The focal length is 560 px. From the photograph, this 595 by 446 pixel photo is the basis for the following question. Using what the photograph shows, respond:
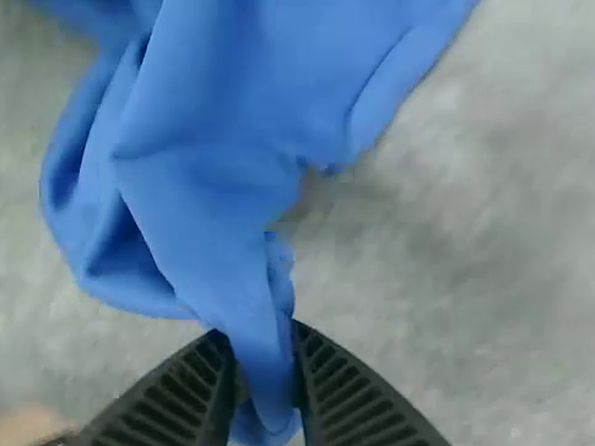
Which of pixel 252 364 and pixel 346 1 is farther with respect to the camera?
pixel 346 1

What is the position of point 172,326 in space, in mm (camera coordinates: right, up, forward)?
(-58, -48, 256)

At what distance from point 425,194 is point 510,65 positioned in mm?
73

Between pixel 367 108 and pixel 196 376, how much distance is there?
0.550 feet

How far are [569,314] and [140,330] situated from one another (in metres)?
0.22

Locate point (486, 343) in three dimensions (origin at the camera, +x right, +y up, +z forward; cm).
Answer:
(9.7, -6.2, 28.6)

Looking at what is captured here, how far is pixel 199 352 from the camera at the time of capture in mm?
115

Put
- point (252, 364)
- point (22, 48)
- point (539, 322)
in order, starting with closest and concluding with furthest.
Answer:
point (252, 364) < point (22, 48) < point (539, 322)

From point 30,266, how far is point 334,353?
0.18 meters

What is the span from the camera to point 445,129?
0.27m

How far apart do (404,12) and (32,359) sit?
8.85 inches

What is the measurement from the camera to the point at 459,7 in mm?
260

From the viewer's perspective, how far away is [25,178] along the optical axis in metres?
0.24

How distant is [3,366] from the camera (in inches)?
9.65

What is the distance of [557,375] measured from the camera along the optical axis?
0.30 meters

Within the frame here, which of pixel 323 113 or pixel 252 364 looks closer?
pixel 252 364

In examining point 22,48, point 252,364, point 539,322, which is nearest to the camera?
point 252,364

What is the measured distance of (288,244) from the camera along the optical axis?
26.4 cm

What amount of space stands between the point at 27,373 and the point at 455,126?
0.23 metres

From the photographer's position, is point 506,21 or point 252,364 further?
point 506,21

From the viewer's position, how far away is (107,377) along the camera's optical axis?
254mm

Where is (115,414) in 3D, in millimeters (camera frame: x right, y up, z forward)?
(-31, -32, 93)

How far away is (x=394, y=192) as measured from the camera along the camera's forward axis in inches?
10.58
